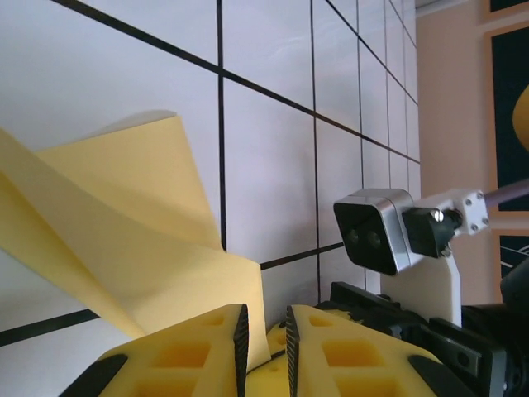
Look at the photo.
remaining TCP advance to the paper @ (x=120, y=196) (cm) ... 3.5
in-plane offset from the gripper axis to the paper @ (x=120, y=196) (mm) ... 52 left, 22 up
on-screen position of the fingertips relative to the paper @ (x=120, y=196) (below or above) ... below
